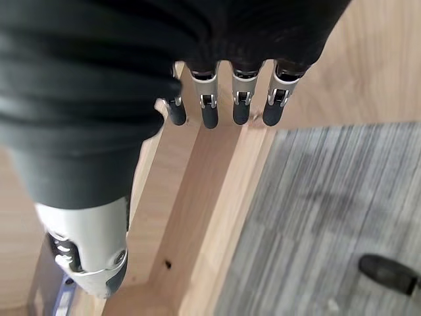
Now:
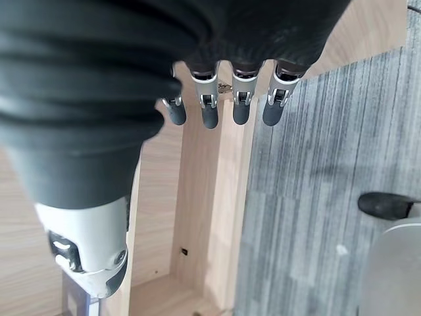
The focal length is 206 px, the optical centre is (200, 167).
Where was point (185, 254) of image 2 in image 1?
[168, 268]
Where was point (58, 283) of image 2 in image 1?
[29, 274]
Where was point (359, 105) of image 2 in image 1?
[379, 164]
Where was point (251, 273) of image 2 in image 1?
[232, 305]
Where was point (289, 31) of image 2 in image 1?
on the gripper
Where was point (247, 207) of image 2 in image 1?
[242, 235]
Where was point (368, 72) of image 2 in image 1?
[393, 135]
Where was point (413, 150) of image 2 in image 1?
out of view
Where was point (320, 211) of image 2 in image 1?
[318, 260]
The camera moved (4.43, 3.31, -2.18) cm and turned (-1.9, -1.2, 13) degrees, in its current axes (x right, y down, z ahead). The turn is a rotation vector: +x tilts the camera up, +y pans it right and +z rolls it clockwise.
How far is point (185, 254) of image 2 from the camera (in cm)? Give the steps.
Same point in image 1: (168, 268)
Lens distortion: small
Without the rotation = (168, 268) rotated by (1.9, 1.2, -13) degrees = (195, 264)
Disparity in x = 195 − 185 = 10 px
Pixels from centre = 195 − 200 = -5 px
Depth = (focal length × move right − pixels from centre × move ahead) / disparity = (206 × 4.43 − (-5) × (-2.18)) / 10 = (912.58 − 10.9) / 10 = 901.68 / 10 = 90.2 cm
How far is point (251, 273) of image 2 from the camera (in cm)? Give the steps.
Same point in image 1: (232, 305)
Lens distortion: small
Without the rotation = (232, 305) rotated by (1.9, 1.2, -13) degrees = (265, 285)
Disparity in x = 265 − 251 = 14 px
Pixels from centre = 265 − 200 = 65 px
Depth = (focal length × move right − pixels from centre × move ahead) / disparity = (206 × 4.43 − 65 × (-2.18)) / 14 = (912.58 − (-141.7)) / 14 = 1054.28 / 14 = 75.3 cm
